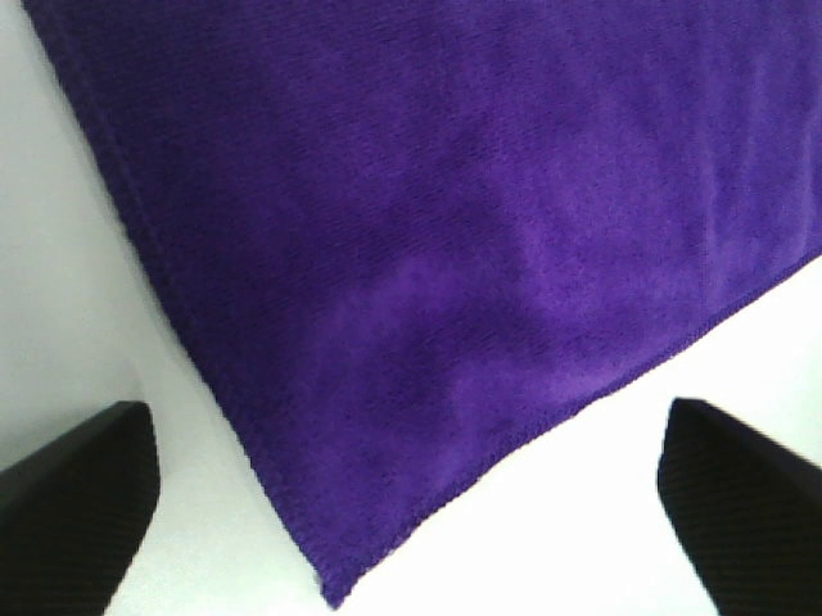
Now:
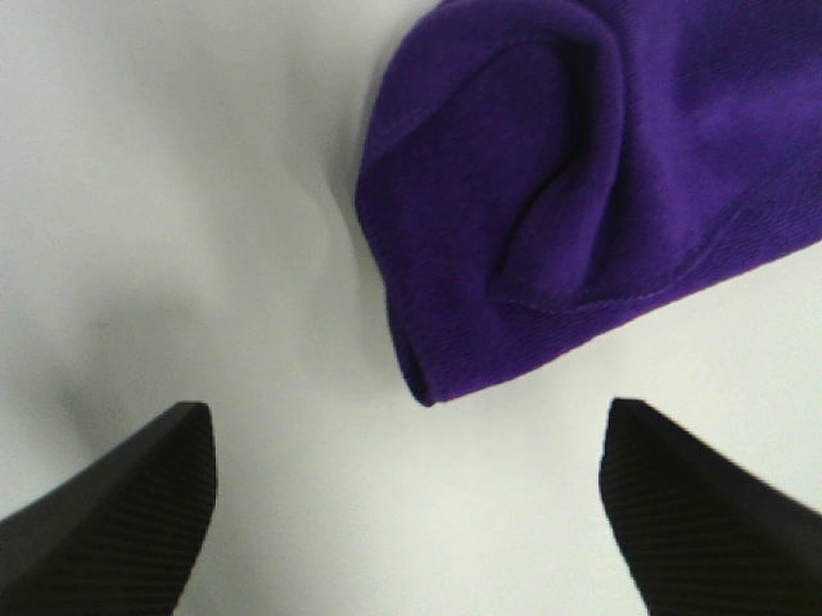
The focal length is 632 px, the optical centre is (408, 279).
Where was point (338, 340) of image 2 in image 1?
out of view
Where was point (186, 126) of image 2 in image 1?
out of view
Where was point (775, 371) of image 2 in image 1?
out of view
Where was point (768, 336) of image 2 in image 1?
out of view
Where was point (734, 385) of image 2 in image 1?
out of view
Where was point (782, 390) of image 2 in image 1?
out of view
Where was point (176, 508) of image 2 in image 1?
on the gripper
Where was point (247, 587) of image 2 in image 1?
out of view
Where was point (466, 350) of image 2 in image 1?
out of view
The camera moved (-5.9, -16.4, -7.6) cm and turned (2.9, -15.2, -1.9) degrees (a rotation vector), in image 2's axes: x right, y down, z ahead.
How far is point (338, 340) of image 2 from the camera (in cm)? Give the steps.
In image 1: out of view, so can't triangulate
Depth ≈ 18.1 cm
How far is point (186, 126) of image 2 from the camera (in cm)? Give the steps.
In image 1: out of view, so can't triangulate
Depth ≈ 17.0 cm
